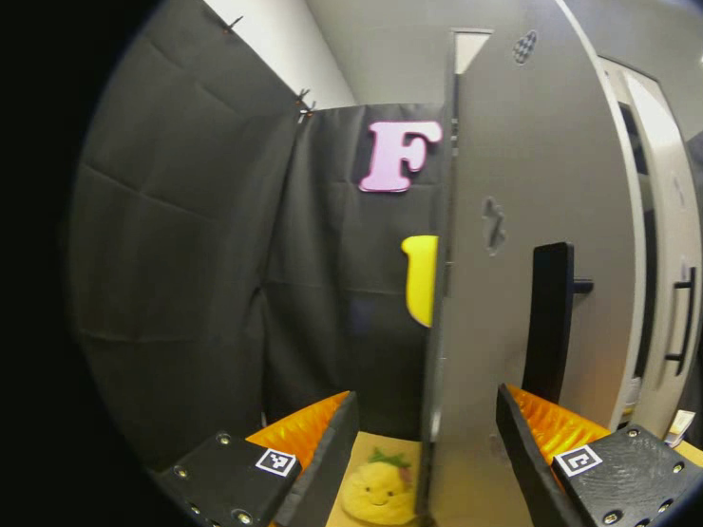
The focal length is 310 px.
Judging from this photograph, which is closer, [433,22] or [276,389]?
[276,389]

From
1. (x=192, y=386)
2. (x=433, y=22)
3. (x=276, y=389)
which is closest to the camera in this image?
(x=192, y=386)

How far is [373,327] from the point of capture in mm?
1001

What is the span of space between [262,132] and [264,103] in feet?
0.541

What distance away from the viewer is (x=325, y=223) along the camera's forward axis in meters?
1.139

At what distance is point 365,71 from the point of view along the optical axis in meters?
2.184

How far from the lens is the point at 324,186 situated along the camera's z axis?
3.865ft

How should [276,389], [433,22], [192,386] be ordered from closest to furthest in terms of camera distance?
[192,386] < [276,389] < [433,22]

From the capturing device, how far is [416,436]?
34.81 inches

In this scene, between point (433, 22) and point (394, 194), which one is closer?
point (394, 194)

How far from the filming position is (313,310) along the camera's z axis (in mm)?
1092

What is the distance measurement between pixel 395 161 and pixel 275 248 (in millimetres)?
609

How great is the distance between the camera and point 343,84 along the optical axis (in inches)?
89.32

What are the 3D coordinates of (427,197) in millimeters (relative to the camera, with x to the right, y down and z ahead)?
(260, -262, 1014)

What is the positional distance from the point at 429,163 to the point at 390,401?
980 mm

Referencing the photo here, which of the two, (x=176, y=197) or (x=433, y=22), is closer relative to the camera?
(x=176, y=197)

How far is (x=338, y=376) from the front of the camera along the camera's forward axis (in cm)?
102.3

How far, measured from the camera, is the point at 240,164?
3.596ft

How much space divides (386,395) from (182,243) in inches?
34.84

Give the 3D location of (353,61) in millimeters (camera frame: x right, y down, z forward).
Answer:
(-112, -1945, 2061)

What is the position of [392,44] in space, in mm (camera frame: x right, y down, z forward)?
(185, -1960, 1787)

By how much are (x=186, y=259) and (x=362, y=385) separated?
2.503 feet

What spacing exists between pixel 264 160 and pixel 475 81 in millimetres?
1051
